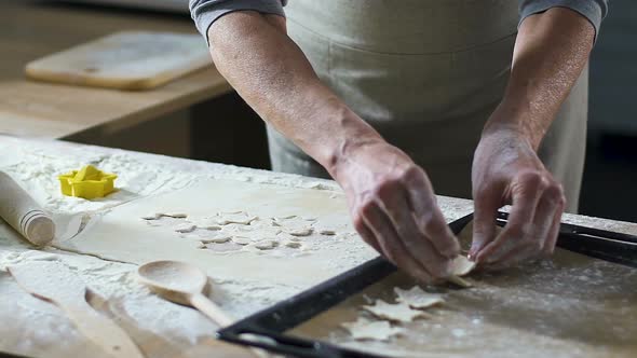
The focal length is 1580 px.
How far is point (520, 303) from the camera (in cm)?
164.0
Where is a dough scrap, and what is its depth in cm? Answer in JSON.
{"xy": [394, 312], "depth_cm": 160.1}
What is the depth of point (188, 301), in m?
1.631
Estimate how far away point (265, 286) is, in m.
1.682
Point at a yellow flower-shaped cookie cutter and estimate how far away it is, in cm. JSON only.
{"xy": [87, 182], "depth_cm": 194.6}
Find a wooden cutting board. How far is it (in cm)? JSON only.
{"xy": [124, 62], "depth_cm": 273.7}
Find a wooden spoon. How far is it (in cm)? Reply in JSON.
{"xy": [181, 287], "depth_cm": 165.2}
